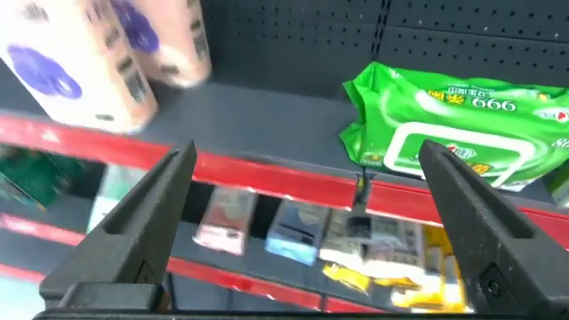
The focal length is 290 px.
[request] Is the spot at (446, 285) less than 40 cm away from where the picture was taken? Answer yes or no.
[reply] No.
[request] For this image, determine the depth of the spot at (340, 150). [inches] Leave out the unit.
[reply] 13.7
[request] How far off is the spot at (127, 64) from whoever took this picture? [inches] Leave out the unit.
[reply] 13.4
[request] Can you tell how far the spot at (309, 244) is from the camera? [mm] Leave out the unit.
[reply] 652
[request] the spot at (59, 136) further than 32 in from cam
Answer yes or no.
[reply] No.
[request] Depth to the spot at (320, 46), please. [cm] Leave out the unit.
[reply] 52.5
